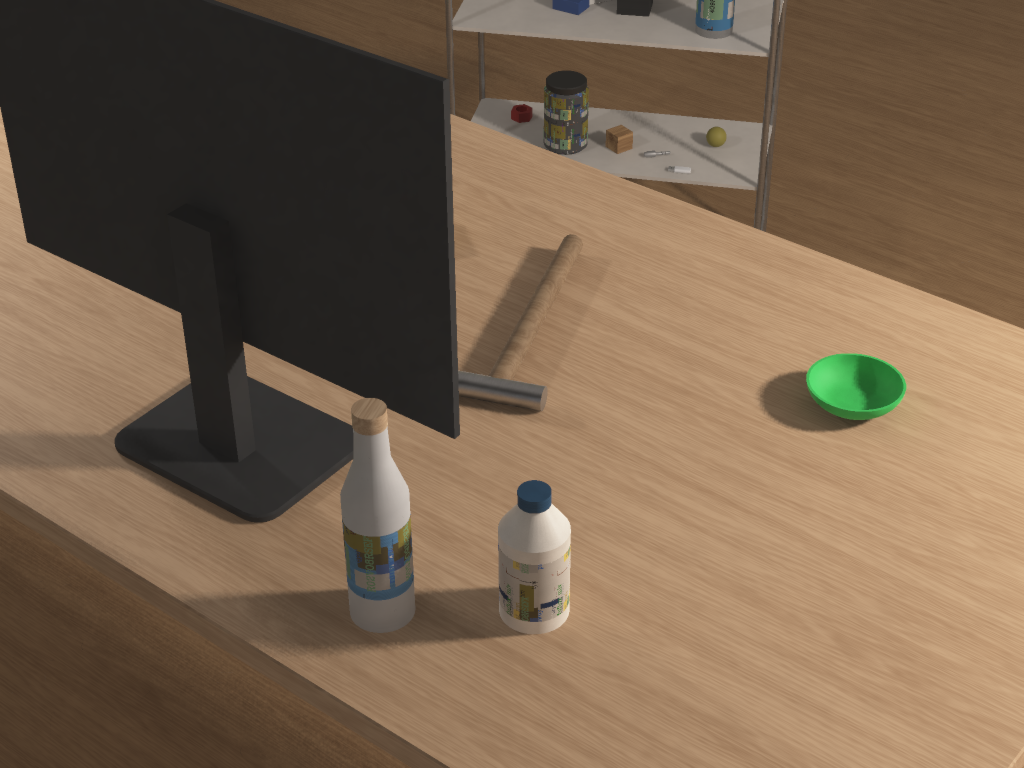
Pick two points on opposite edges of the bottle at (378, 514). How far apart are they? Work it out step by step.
True span ≈ 5.8 cm
Endpoints: (342, 518), (409, 512)
Span in pixels = √((409 − 342)² + (518 − 512)²) = 67 px
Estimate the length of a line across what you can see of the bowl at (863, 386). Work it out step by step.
True span ≈ 10.2 cm
Endpoints: (807, 386), (905, 386)
Span in pixels = 905 − 807 = 98 px
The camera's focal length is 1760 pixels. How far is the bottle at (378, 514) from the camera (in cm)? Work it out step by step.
Distance = focal length × true span / span in pixels = 1760 × 5.8 / 67 = 152.4 cm
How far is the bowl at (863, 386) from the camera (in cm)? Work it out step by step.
Distance = focal length × true span / span in pixels = 1760 × 10.2 / 98 = 183.2 cm
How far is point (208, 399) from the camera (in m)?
1.750
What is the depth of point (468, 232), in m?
2.145
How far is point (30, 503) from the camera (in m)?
1.739
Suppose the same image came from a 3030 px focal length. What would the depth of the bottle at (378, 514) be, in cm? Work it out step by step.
Distance = focal length × true span / span in pixels = 3030 × 5.8 / 67 = 262.3 cm
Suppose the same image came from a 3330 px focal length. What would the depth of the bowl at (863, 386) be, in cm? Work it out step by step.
Distance = focal length × true span / span in pixels = 3330 × 10.2 / 98 = 346.6 cm
